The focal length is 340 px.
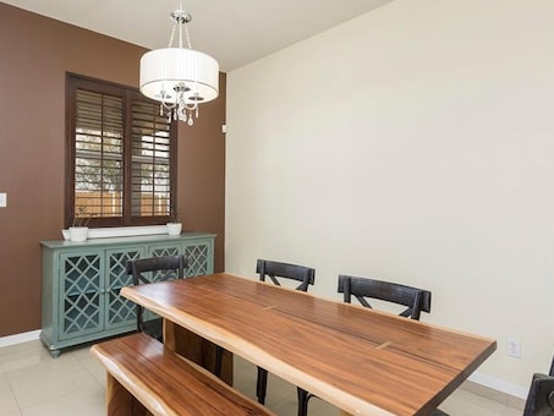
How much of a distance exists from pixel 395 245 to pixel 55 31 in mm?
3607

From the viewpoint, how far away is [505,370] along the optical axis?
8.38 ft

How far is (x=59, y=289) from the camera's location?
2.65 meters

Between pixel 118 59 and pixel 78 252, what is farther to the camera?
pixel 118 59

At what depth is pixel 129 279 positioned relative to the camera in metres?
3.14

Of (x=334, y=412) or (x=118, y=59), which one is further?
(x=118, y=59)

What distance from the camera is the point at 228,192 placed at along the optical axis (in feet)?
14.8

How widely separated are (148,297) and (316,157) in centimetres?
222

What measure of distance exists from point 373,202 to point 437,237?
1.86 feet

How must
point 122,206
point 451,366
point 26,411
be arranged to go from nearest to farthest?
point 451,366
point 26,411
point 122,206

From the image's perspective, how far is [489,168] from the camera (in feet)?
8.42

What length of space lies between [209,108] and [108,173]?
1582mm

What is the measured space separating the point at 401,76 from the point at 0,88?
3380mm

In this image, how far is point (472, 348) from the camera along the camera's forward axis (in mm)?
1467

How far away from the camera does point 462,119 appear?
8.74 feet

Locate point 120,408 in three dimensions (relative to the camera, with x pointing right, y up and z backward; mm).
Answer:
(-902, -1146, -1888)

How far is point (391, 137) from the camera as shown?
9.83 ft

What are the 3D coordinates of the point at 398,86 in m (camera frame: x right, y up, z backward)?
(0.97, 1.00, -2.96)

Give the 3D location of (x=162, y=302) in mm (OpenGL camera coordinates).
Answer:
(-625, -510, -1795)

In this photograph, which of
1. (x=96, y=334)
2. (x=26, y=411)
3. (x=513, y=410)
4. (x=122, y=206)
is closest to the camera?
(x=26, y=411)

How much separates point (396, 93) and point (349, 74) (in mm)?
521

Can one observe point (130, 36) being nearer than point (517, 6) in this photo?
No

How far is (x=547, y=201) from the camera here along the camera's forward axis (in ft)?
7.82
